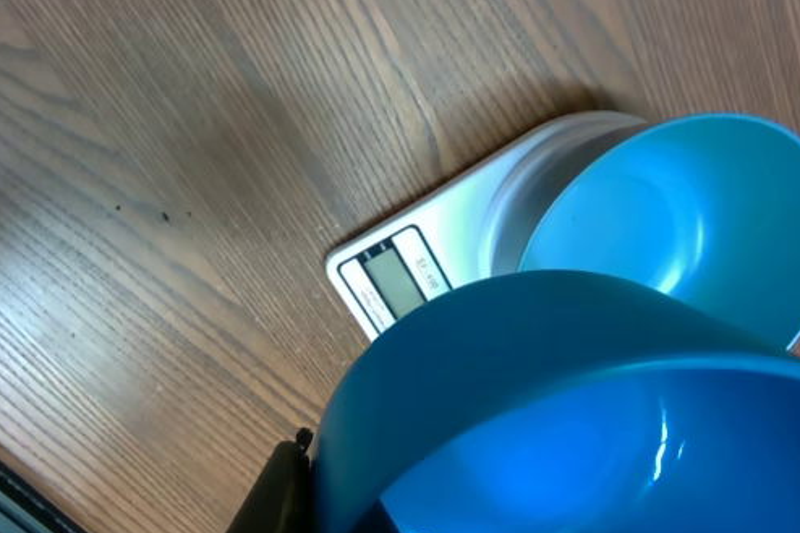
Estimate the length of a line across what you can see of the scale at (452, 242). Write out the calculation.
True span ≈ 18.4 cm
Opposite edges: (348, 307), (647, 125)
Apparent span = √((647 - 348)² + (307 - 125)²) = 350 px
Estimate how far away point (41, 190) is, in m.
0.298
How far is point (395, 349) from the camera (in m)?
0.093
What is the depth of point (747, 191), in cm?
27.3
